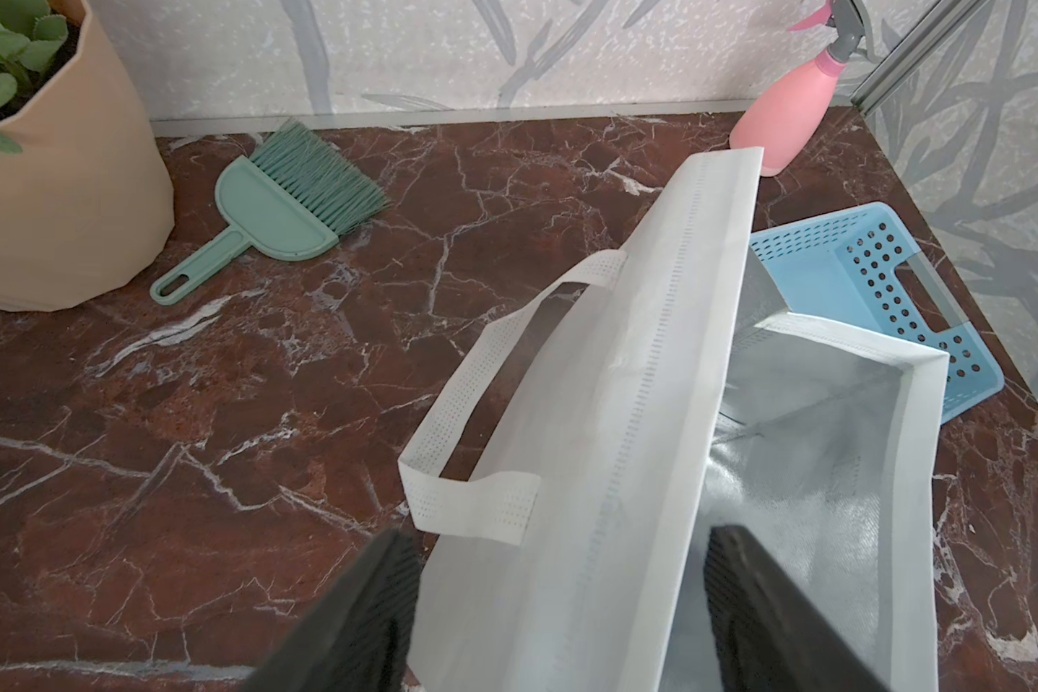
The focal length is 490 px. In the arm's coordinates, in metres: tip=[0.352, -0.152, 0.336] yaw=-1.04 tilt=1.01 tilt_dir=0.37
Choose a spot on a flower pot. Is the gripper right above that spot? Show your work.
Flower pot: at (31, 230)
Spot straight below the gripper: (455, 567)
Offset right in the picture ~ -0.277 m
Offset up in the picture ~ 0.165 m
Picture right, in the arm's axes = (cos(yaw), sin(yaw)) = (cos(-1.04), sin(-1.04)) = (0.506, -0.862)
Picture up, in the arm's axes = (-sin(yaw), cos(yaw)) = (0.862, 0.506)
Move = offset right * picture right + offset up * picture up = -0.277 * (0.506, -0.862) + 0.165 * (0.862, 0.506) = (0.002, 0.322) m
Target = tip + move = (0.352, -0.152) + (0.002, 0.322) = (0.354, 0.170) m
Distance to move = sqrt(0.002**2 + 0.322**2) = 0.322 m
Lined up (within 0.02 m)? 0.322 >= 0.02, so no
